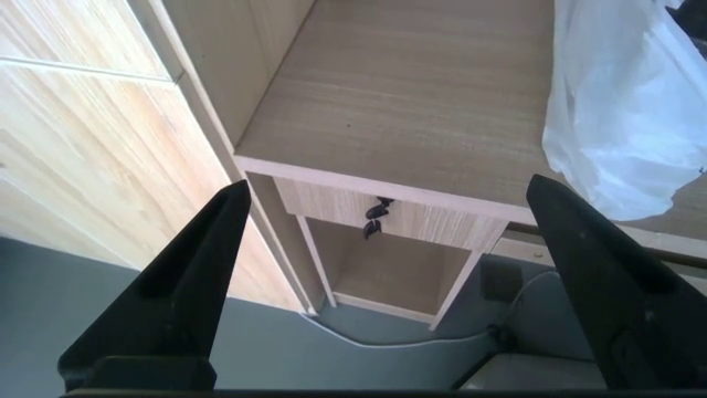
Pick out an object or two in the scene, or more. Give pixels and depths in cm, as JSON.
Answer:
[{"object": "black drawer handle", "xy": [376, 216], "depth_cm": 43.4}]

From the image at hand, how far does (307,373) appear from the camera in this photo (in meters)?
0.970

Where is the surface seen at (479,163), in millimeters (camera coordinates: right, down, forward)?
(140, -49, 395)

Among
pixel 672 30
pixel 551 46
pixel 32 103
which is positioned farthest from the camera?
pixel 551 46

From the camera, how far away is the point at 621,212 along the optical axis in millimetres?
327

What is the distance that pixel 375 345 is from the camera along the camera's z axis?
3.263 feet

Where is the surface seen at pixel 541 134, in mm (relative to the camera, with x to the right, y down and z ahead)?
(219, -84, 413)

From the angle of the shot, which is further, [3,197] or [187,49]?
[3,197]

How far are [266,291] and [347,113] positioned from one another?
0.560 m

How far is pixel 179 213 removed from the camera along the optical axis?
0.566m

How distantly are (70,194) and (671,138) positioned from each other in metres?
0.791

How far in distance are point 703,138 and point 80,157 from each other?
2.162ft

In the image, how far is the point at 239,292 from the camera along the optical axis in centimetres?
92.9

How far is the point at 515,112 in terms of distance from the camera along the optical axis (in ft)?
1.420

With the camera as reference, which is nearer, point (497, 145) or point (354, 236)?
point (497, 145)

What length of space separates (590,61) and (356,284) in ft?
2.445

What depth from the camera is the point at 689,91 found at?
10.33 inches

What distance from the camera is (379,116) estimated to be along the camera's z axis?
1.434 ft
